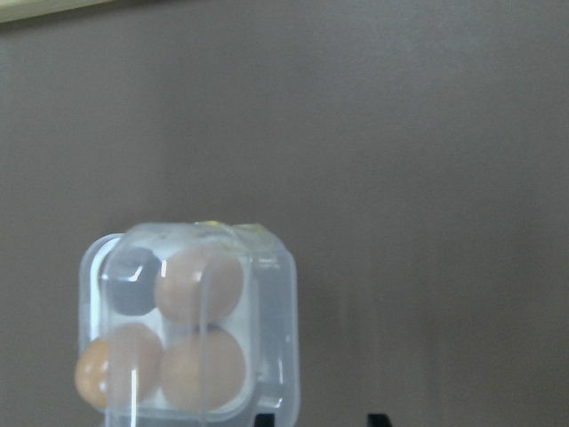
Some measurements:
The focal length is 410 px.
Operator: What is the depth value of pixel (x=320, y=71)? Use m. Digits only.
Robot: 0.261
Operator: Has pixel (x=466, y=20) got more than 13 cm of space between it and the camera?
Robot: Yes
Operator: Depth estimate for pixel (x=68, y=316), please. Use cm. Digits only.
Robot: 27.9
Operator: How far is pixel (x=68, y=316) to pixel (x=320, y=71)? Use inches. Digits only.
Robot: 9.2
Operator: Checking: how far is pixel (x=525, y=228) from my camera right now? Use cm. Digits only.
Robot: 23.3
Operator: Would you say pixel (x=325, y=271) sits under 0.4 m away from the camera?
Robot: Yes
